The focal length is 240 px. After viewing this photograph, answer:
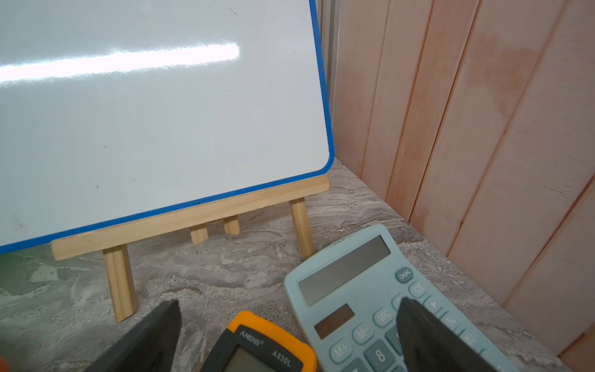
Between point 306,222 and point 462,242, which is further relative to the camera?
point 462,242

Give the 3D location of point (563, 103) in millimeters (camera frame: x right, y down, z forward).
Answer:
(214, -62, 195)

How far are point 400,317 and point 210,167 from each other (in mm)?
176

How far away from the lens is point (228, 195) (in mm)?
217

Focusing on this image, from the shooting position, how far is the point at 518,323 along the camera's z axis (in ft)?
0.711

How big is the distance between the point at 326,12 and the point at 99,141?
0.420 m

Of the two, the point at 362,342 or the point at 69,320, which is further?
the point at 69,320

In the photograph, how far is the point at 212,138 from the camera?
207 mm

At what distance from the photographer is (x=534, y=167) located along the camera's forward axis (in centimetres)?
22.0

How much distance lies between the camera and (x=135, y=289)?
0.793 ft

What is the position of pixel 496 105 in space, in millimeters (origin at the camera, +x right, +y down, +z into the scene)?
(195, -74, 236)

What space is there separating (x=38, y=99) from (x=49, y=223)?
0.091 m

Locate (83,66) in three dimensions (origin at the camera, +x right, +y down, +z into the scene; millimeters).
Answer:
(-166, -86, 175)

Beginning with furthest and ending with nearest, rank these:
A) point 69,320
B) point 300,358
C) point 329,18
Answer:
point 329,18
point 69,320
point 300,358

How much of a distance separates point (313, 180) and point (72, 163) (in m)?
0.202

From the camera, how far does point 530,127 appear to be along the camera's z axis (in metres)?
0.217

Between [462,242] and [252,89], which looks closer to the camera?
[252,89]

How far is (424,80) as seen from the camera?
297 mm

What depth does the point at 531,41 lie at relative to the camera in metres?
0.203

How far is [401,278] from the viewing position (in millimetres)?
221

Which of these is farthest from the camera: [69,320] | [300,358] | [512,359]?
[69,320]

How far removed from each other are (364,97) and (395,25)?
0.110 meters

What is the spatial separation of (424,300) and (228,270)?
0.633 feet
